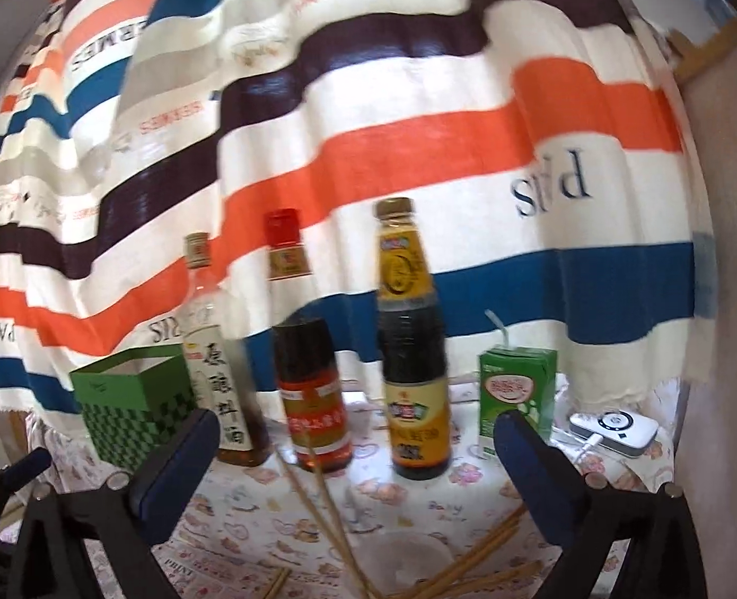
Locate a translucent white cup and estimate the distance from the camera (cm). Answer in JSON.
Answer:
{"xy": [404, 579], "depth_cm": 21.6}

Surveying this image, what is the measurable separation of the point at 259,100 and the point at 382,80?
137mm

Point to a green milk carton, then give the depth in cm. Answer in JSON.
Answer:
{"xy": [516, 394], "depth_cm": 24.5}

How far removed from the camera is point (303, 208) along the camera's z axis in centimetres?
31.9

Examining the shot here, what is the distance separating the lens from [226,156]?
0.962 feet

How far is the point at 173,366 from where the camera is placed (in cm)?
30.0

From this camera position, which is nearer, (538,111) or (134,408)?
(538,111)

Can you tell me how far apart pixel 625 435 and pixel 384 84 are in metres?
0.392

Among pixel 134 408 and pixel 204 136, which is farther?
pixel 204 136

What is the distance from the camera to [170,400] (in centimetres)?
28.4

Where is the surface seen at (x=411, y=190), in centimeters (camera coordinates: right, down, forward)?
(3.7, -9.3, 26.7)

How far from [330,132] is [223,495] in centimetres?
38.2

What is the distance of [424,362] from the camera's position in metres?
0.249

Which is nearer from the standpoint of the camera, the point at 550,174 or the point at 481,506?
the point at 550,174

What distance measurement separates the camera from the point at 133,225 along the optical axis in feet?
1.022

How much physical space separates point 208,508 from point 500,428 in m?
0.360

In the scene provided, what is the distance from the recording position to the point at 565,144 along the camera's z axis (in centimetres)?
16.9

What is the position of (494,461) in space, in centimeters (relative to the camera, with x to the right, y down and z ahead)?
(12.1, 15.1, 26.4)

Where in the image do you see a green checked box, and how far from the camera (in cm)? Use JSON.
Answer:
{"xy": [131, 399], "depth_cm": 25.5}

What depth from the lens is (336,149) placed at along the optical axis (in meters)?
0.263

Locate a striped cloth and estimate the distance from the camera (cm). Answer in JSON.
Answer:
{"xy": [360, 144], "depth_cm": 25.9}
